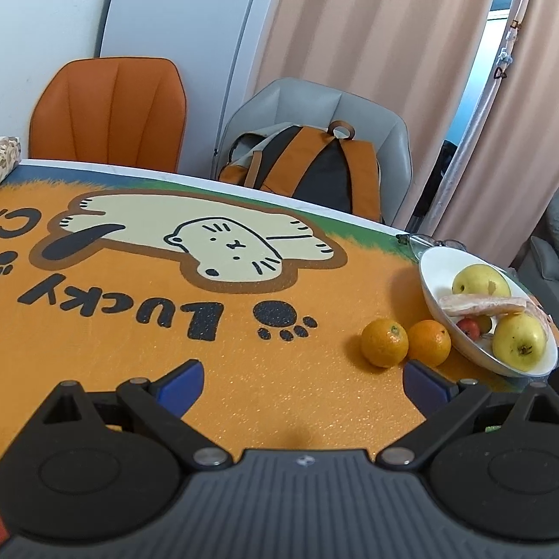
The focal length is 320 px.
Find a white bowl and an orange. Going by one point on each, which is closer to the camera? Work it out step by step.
White bowl: pixel (440, 262), depth ≈ 36.2 cm
Orange: pixel (382, 338), depth ≈ 23.4 cm
Compare the depths: 23.4 < 36.2
Answer: orange
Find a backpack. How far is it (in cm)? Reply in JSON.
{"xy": [308, 164], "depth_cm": 64.6}
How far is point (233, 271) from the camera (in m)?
0.292
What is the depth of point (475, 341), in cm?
30.8
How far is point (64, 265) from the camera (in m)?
0.229
